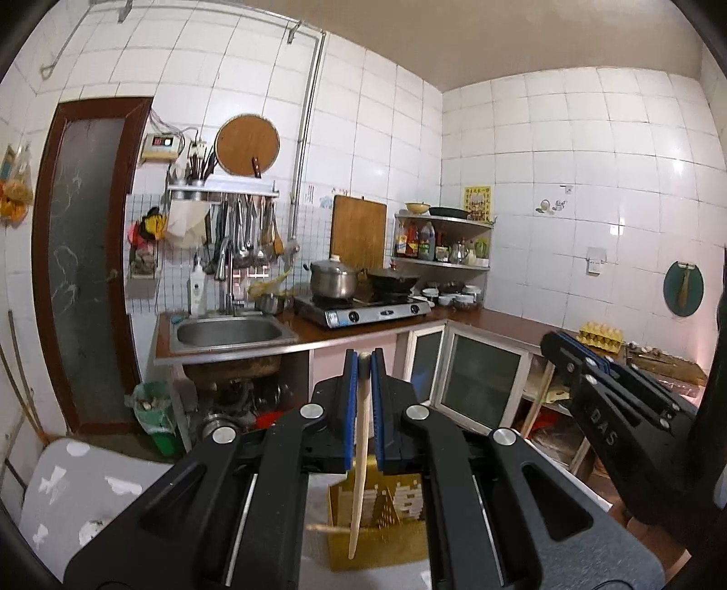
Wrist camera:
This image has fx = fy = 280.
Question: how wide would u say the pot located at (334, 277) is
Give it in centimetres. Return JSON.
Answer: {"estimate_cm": 24.6}

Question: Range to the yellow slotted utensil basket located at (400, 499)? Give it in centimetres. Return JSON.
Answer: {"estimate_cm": 29.3}

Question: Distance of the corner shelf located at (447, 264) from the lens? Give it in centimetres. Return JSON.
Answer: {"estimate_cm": 186.7}

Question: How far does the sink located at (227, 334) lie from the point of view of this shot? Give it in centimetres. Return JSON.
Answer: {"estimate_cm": 105.6}

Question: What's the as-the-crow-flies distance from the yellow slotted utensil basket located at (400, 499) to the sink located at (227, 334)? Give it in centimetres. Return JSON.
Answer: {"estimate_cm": 98.1}

